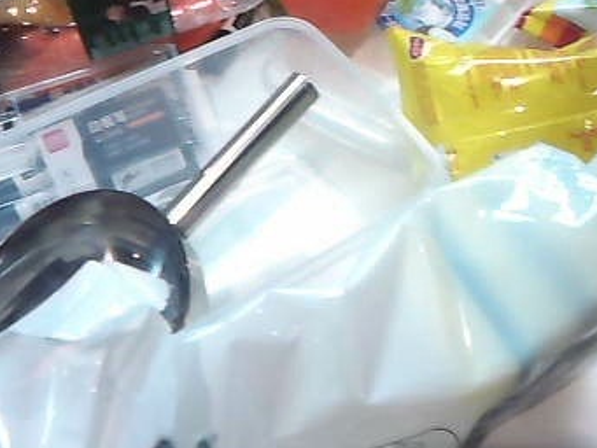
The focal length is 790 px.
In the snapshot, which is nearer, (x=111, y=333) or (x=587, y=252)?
(x=111, y=333)

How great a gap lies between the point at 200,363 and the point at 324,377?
0.04 m

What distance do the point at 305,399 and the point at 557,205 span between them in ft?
0.41

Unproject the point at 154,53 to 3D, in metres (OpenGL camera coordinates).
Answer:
(-0.085, 0.101, -0.463)

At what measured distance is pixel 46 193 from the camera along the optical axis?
1.478 ft

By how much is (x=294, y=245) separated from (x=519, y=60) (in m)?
0.16

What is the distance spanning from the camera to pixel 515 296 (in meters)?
0.31

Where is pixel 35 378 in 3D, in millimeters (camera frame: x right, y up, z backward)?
(-88, -52, -269)

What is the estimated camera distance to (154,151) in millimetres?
466

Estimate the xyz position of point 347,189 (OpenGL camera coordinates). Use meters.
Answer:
(0.029, 0.020, -0.465)

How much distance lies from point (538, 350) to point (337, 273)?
78 millimetres

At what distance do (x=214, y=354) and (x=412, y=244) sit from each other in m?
0.09

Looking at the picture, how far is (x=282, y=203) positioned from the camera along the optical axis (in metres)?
0.47

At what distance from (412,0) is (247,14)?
0.355ft

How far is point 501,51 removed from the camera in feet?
1.33

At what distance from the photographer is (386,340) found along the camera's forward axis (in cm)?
29.3

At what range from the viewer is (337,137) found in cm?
45.7

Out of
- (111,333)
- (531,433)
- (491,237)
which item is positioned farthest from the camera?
(531,433)

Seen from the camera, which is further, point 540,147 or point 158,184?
point 158,184

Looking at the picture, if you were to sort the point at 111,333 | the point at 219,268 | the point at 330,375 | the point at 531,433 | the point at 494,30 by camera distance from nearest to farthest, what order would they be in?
the point at 111,333 → the point at 330,375 → the point at 531,433 → the point at 219,268 → the point at 494,30

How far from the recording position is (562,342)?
0.994 ft

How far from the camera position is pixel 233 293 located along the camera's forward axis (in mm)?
434

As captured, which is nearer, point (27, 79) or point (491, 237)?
point (491, 237)
